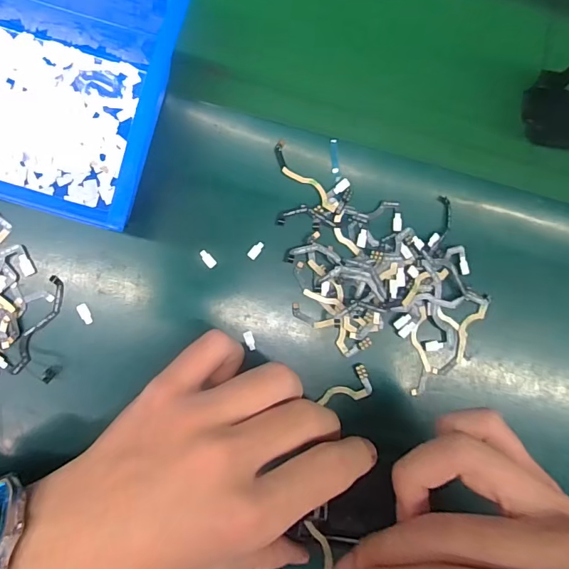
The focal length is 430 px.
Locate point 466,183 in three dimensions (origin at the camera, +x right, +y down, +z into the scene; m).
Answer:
(0.108, -0.063, 0.276)

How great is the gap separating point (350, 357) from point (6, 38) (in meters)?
0.258

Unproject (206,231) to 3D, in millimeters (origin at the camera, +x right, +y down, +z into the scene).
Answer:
(-44, -30, 234)

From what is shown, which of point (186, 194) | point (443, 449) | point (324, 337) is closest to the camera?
point (443, 449)

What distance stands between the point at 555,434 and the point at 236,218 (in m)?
0.233

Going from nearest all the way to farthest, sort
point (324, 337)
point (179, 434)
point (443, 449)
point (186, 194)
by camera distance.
point (179, 434) < point (443, 449) < point (186, 194) < point (324, 337)

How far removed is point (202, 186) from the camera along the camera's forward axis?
0.758ft

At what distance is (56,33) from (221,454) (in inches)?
8.90

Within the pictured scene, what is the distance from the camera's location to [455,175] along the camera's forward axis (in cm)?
27.4

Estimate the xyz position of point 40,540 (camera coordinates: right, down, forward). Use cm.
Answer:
(-9.8, 10.2, 16.7)

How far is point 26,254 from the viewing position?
208 mm

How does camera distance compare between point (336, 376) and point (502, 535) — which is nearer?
point (502, 535)

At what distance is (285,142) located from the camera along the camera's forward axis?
244 millimetres

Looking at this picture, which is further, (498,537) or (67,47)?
(67,47)

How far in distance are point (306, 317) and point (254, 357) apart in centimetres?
3.7

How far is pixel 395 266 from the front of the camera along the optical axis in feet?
0.852

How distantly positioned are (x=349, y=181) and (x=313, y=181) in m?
0.021

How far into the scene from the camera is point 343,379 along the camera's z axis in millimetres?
258

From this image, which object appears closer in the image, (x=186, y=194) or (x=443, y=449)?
(x=443, y=449)

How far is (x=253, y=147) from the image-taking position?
23.8cm

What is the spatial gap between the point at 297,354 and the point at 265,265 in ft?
0.175

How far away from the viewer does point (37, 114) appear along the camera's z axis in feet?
0.669

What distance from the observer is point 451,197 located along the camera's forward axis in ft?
0.898
